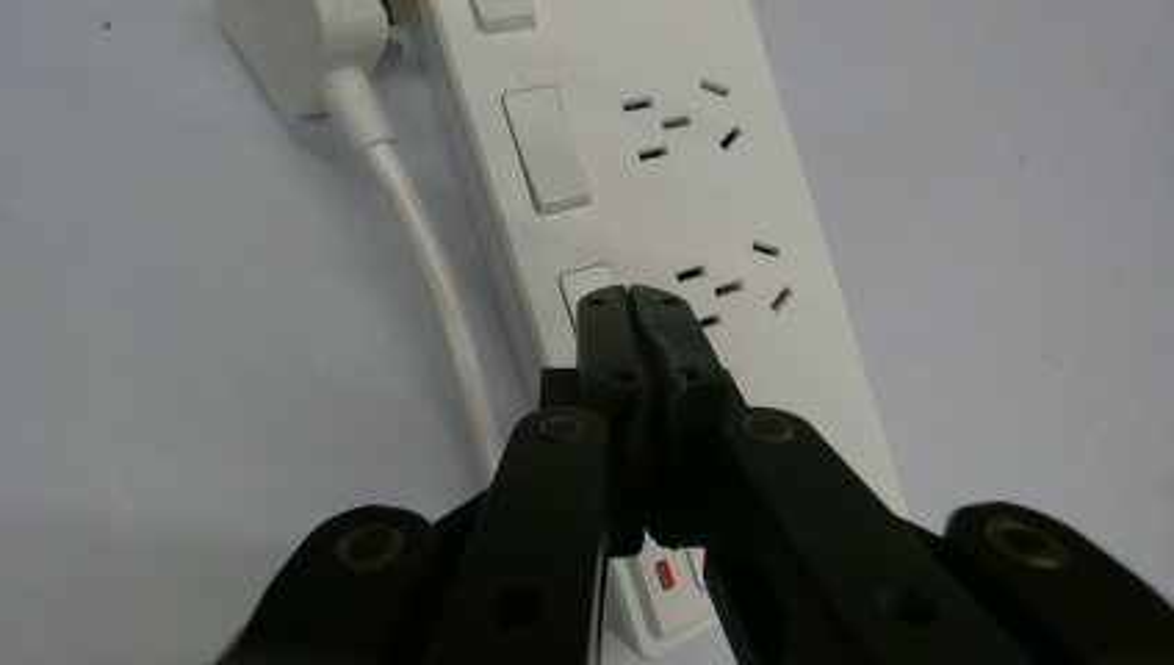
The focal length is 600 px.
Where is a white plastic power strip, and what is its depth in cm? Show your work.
Location: (621, 145)
Endpoints: (503, 306), (812, 209)
Apparent span = sqrt((812 - 503)^2 + (306 - 209)^2) = 324 px
Actual span ≈ 8.5 cm
Distance from the camera = focal length * actual span / apparent span = 600 * 8.5 / 324 = 15.7 cm
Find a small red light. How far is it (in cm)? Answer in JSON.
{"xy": [665, 580], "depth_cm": 13.7}
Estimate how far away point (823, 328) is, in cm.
15.7
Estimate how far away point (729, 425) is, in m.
0.075
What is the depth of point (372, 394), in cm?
14.6
